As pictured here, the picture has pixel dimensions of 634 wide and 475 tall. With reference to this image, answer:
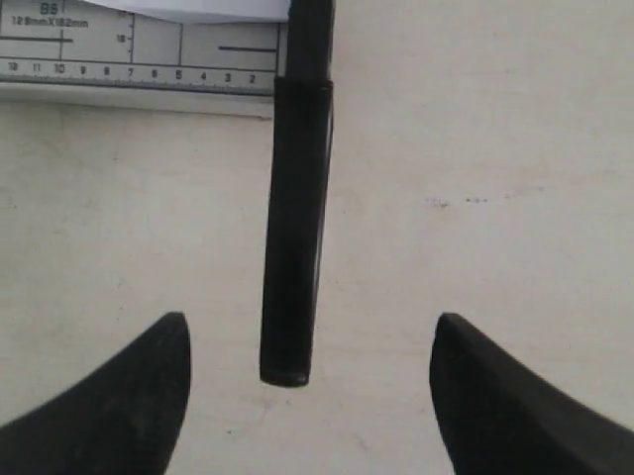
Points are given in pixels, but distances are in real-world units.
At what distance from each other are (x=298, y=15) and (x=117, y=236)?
0.14 metres

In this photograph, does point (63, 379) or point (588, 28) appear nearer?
point (588, 28)

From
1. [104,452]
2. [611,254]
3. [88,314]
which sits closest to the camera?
[104,452]

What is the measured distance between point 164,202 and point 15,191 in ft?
0.25

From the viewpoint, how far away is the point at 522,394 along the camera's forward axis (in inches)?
3.24

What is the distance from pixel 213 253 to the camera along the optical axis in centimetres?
23.9

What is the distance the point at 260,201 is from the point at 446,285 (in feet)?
0.32

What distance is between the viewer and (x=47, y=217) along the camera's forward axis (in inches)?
9.64

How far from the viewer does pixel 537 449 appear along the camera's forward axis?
0.07m

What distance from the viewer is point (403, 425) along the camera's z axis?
0.23 meters

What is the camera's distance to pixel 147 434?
0.09 metres

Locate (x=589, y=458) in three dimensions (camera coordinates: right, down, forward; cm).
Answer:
(3.6, 3.2, 6.3)

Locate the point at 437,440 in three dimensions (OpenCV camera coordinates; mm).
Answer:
(58, 107, 229)

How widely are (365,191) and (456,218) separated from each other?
44 millimetres

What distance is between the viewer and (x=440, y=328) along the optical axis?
11.2 centimetres

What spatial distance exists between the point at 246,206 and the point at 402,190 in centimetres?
7.5

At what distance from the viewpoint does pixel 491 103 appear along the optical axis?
8.97 inches

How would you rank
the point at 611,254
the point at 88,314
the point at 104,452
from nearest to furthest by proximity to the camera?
the point at 104,452 < the point at 611,254 < the point at 88,314

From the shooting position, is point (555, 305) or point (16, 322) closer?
point (555, 305)

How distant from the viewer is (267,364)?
0.527 ft

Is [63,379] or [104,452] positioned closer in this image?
[104,452]

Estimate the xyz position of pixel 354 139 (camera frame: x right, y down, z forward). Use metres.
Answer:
(0.020, -0.034, 0.233)

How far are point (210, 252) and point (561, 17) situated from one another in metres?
0.20
